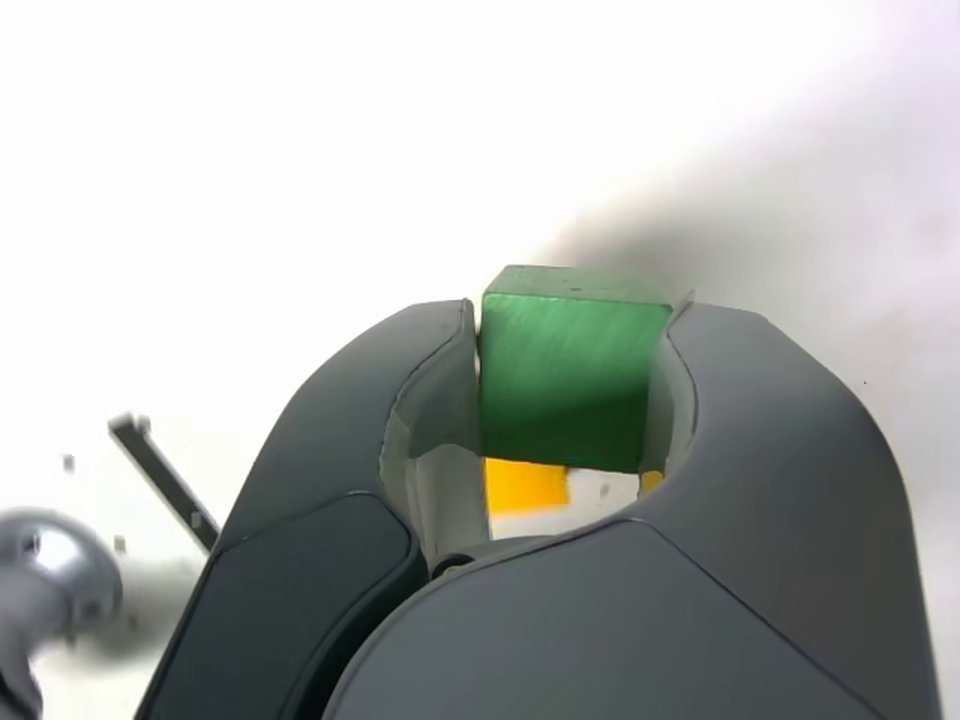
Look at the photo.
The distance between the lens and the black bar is 367 millimeters.
